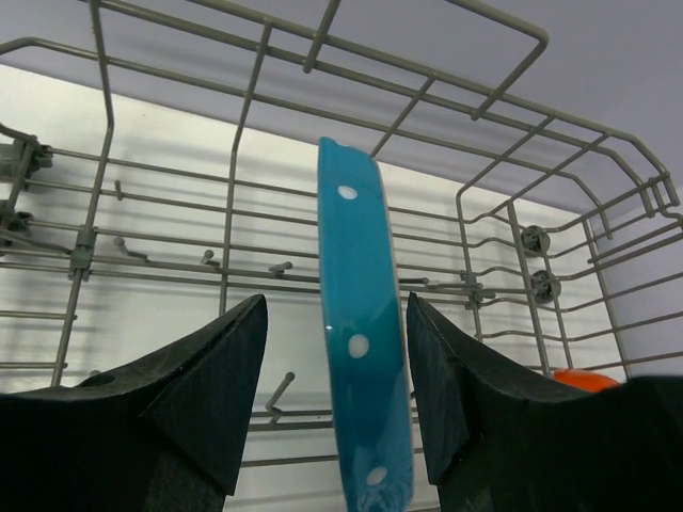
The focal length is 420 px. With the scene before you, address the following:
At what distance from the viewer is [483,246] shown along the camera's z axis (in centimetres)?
43.8

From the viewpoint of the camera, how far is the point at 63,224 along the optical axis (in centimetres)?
27.8

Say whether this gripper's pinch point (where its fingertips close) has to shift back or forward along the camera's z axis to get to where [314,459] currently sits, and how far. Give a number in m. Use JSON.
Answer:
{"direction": "forward", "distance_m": 0.149}

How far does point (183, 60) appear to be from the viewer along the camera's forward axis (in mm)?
317

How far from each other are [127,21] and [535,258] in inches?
16.94

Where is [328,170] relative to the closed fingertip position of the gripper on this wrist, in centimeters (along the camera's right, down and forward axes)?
(-0.3, -5.1, 1.4)

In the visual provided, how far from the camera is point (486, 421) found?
61 mm

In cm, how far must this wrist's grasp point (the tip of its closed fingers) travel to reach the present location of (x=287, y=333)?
19.0

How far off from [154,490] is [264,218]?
0.277 meters

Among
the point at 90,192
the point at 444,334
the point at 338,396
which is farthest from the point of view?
the point at 90,192

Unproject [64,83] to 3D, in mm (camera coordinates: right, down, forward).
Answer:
(-228, -136, 331)

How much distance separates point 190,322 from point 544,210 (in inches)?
16.39

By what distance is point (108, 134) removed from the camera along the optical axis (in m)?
0.301

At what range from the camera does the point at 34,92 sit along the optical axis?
1.045 ft

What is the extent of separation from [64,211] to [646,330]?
2.000 feet

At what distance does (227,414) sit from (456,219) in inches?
13.78

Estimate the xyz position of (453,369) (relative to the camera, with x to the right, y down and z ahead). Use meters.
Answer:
(0.021, 0.023, 0.084)

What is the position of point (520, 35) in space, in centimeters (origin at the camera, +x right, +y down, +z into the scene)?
(11.8, -15.1, 28.8)

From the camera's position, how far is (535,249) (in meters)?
0.457

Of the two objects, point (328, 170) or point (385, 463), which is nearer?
point (385, 463)

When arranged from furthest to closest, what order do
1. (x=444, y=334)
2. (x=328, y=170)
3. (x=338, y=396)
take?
(x=328, y=170)
(x=338, y=396)
(x=444, y=334)

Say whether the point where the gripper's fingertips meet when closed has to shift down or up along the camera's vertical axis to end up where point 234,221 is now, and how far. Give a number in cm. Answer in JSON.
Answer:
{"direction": "up", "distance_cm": 4.6}

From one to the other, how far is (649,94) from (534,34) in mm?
179

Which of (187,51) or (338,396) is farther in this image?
(187,51)

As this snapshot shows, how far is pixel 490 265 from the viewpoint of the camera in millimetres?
432

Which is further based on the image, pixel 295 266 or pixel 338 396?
pixel 295 266

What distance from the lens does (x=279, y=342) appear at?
12.72 inches
